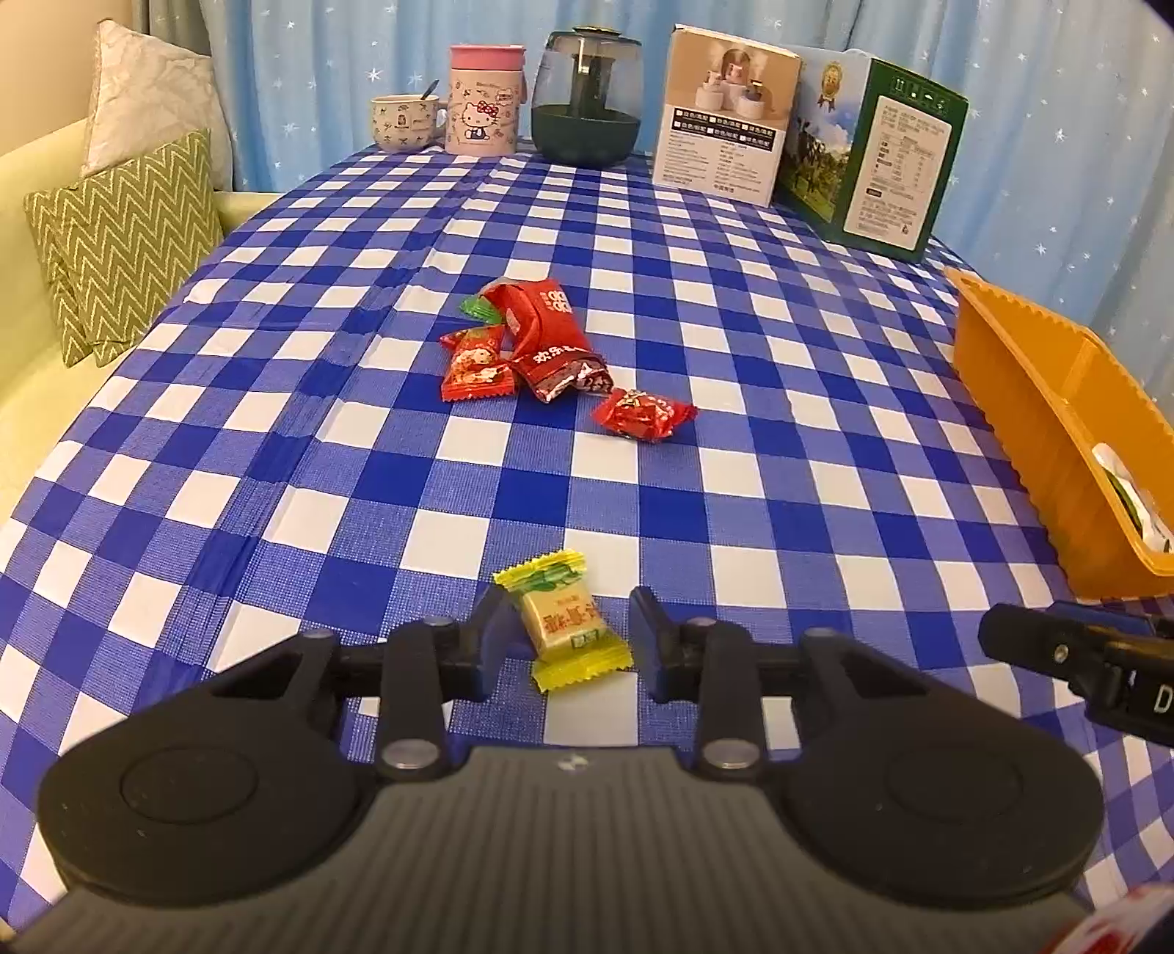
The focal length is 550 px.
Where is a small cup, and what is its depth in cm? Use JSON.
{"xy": [403, 122], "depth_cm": 52.7}
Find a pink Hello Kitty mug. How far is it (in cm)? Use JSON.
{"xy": [483, 100], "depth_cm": 50.7}
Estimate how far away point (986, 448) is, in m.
0.270
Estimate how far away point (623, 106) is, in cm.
52.2
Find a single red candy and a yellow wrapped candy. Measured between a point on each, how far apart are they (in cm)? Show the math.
Single red candy: pixel (642, 414), depth ≈ 23.1 cm
Yellow wrapped candy: pixel (563, 621), depth ≈ 16.3 cm
Gap in the image plane ≈ 7.6 cm
Depth gap = 23.1 - 16.3 = 6.8 cm
Distance = √(gap in the image plane² + depth gap²) = √(7.6² + 6.8²) = 10.2 cm
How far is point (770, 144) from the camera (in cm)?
47.6
